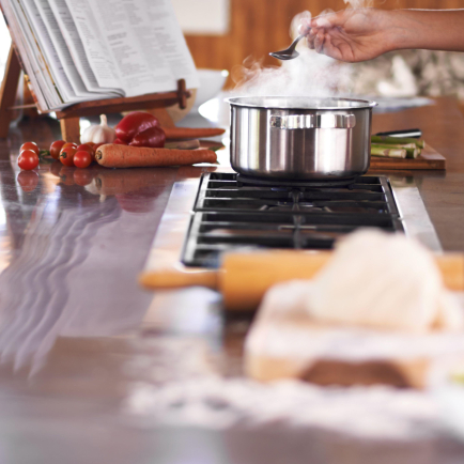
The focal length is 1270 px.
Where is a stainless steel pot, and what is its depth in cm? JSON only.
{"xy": [299, 137], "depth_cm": 154.7}
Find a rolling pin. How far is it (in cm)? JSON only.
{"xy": [304, 266], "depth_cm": 117.8}
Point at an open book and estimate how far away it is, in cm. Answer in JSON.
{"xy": [89, 17], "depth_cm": 202.8}
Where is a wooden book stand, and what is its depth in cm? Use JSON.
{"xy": [83, 106], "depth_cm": 197.2}
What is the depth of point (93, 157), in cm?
184.1
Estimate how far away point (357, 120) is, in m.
1.572
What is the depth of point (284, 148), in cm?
155.3
